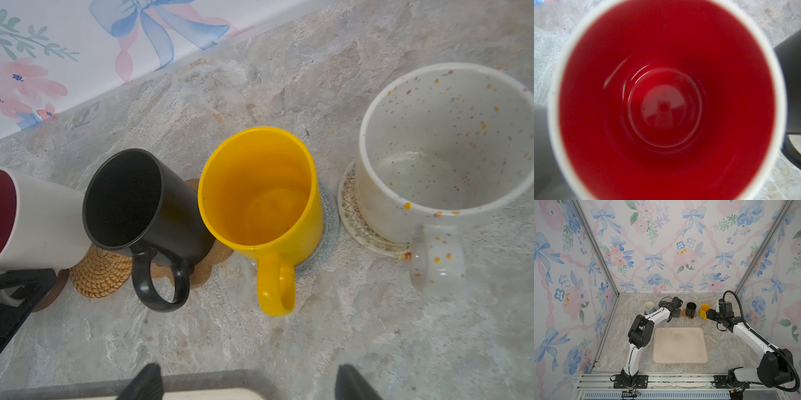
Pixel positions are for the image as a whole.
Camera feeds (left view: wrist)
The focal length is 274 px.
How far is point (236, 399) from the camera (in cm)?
24.1
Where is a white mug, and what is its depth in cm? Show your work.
Pixel: (39, 220)
Endpoints: (21, 173), (21, 269)
Size in the image = 269 - 173 = 96 px
Actual size ≈ 8.0 cm
Distance = focal length * actual size / size in the image = 274 * 8.0 / 96 = 22.8 cm
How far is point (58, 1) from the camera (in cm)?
34.0
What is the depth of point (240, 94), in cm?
34.2
